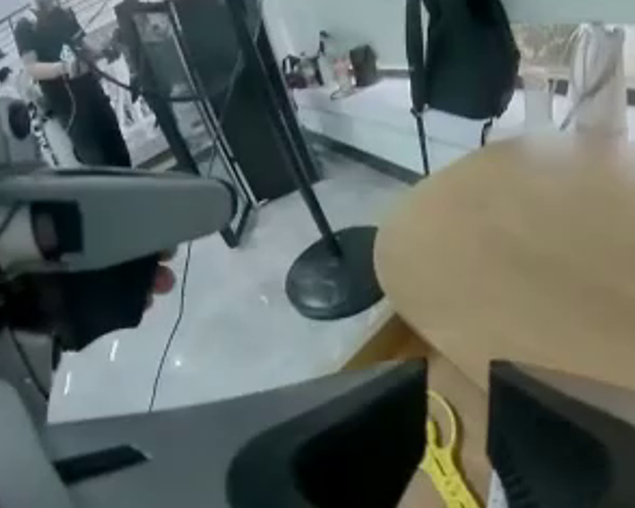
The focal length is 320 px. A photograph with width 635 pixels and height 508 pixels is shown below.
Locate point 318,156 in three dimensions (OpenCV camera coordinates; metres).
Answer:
(-0.013, -0.612, 2.098)

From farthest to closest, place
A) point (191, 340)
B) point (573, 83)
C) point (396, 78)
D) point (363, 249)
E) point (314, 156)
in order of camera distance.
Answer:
point (314, 156), point (396, 78), point (191, 340), point (363, 249), point (573, 83)

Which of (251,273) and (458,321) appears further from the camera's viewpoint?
(251,273)

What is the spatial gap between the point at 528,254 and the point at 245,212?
1583 millimetres

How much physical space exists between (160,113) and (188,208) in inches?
49.83

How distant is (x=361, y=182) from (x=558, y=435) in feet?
5.378

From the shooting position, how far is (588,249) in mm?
283

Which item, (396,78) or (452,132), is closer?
(452,132)

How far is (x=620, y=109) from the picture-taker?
415 millimetres

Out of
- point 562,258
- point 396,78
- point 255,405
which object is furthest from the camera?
point 396,78

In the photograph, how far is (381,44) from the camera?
135.6 centimetres

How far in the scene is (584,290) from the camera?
25.5 cm

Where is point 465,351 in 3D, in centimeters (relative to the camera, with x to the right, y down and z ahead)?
(13.1, 9.6, 28.4)

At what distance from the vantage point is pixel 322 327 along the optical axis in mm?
1046

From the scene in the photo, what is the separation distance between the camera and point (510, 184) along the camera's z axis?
0.429m

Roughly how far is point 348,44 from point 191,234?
1.830 m

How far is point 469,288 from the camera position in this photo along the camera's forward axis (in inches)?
13.08

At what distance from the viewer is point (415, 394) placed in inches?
4.13

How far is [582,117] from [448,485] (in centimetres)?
71.8

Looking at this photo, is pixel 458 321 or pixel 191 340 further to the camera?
pixel 191 340

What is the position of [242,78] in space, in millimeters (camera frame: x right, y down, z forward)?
(-398, -796, 1502)

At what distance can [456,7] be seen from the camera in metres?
0.597

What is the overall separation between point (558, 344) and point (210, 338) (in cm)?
118.0
